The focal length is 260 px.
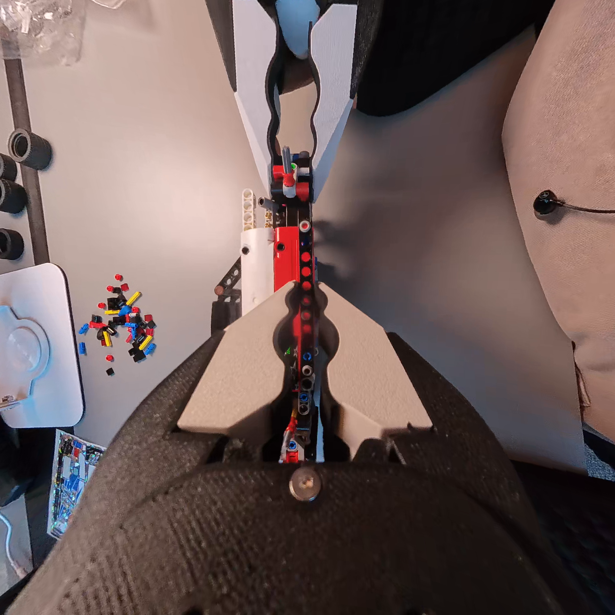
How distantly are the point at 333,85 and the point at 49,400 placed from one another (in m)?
0.506

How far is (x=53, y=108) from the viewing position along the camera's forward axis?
34.4 cm

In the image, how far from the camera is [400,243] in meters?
0.247

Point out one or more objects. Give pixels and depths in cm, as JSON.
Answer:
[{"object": "grey table", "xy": [150, 173], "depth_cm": 31.2}]

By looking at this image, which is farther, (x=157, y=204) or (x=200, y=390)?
(x=157, y=204)

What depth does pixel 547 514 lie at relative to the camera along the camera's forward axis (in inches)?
8.20

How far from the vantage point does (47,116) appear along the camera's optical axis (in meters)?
0.347

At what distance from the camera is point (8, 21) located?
32.0 cm

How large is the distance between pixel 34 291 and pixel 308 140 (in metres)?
0.424

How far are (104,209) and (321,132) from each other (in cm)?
31.7

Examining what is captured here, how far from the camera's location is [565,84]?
6.13 inches

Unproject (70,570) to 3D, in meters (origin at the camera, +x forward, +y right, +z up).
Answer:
(0.042, -0.039, -0.043)

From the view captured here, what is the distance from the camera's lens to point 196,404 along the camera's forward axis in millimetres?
69

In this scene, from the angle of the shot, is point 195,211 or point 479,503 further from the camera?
point 195,211

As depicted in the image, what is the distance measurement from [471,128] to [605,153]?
111 mm

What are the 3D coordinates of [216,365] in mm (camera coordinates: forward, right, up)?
(81, -29, -18)

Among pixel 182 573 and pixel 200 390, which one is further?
pixel 200 390

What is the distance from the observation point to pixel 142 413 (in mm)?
67
